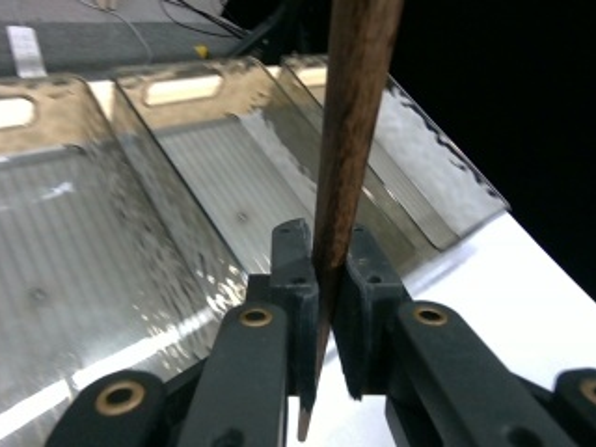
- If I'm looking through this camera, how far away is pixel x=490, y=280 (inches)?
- 19.1 inches
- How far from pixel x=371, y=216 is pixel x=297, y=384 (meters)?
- 0.294 meters
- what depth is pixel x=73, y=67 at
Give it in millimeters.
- 1274 millimeters
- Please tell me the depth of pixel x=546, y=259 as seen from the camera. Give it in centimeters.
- 55.6 centimeters
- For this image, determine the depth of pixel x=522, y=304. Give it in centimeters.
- 48.2 centimeters
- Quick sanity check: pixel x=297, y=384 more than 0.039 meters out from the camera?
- yes
